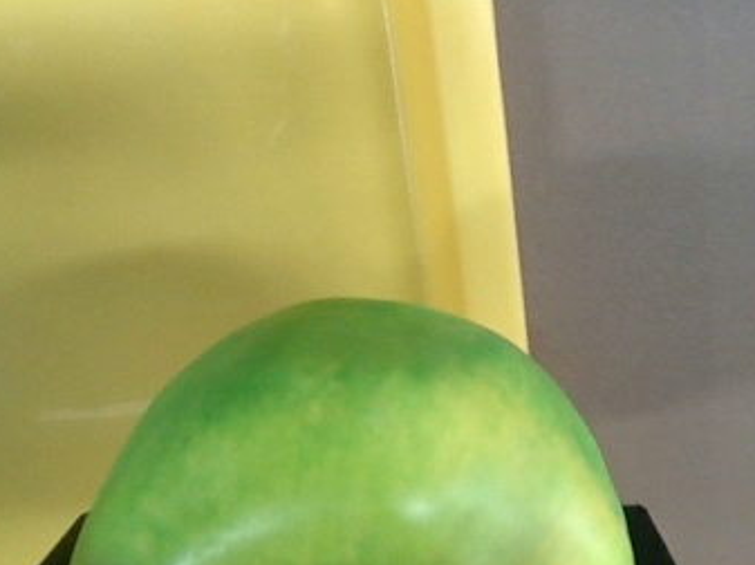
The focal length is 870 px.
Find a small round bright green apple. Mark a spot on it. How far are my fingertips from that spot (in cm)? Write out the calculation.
Where the fingertips would meet: at (365, 530), depth ≈ 16.4 cm
Small round bright green apple: at (350, 561), depth ≈ 10.4 cm
Forward = object depth - fingertip depth = 10.4 - 16.4 = -6.0 cm
Right of the fingertips ≈ 0.2 cm
Down from the fingertips ≈ -1.8 cm
Straight-line distance = √(forward² + right² + down²) = √((-6.0)² + 0.2² + (-1.8)²) = 6.3 cm
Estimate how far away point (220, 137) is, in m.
0.223
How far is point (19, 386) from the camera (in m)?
0.244
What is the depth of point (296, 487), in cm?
10.6
